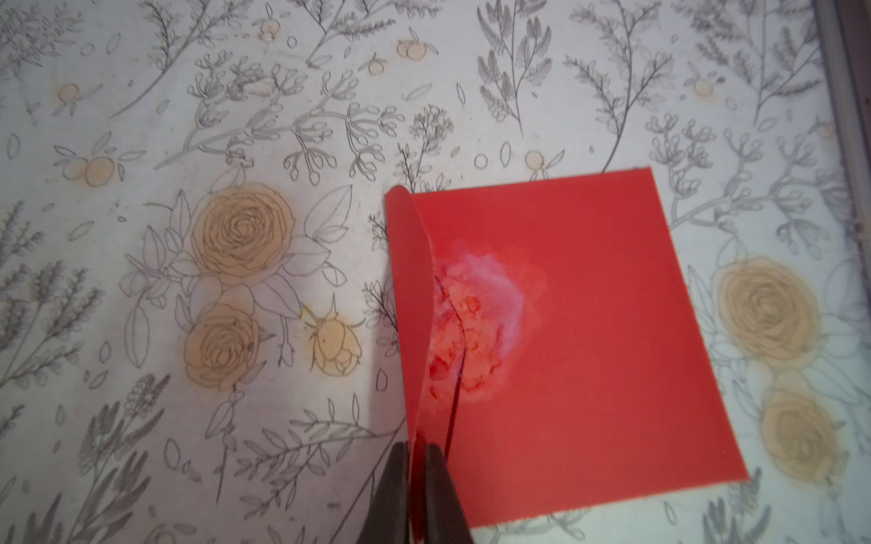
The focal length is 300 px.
**Question:** Give your best guess for how wide the red envelope seen at (589, 352) is. Answer in m. Roughly is fine. Use a full sentence.
**Answer:** The physical width of the red envelope seen at (589, 352) comes out to 0.11 metres.

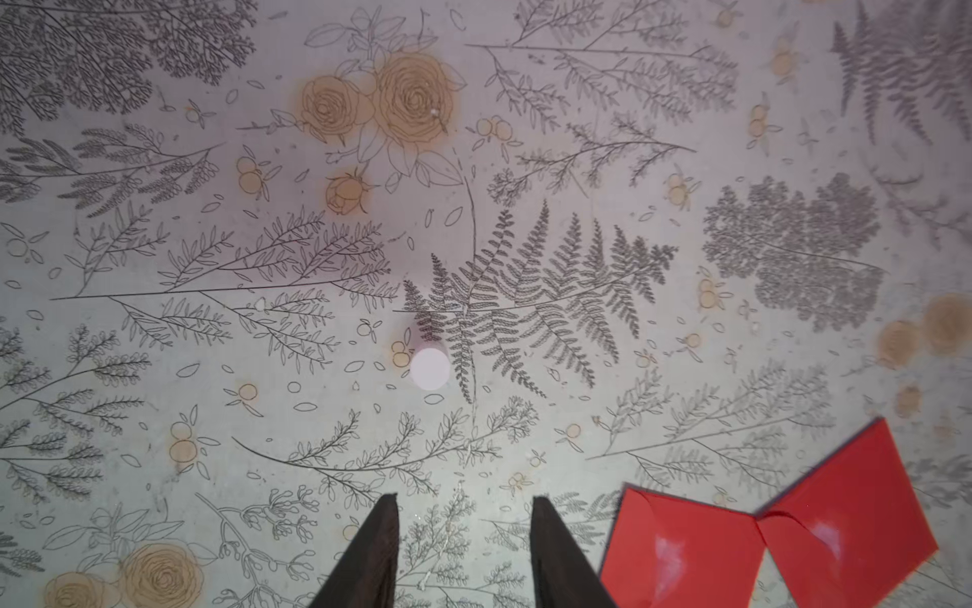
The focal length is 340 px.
**Question:** Give your best guess for how wide the small white disc seen at (431, 369) is. Answer in m. Roughly is fine. Use a full sentence.
**Answer:** The physical width of the small white disc seen at (431, 369) comes out to 0.02 metres.

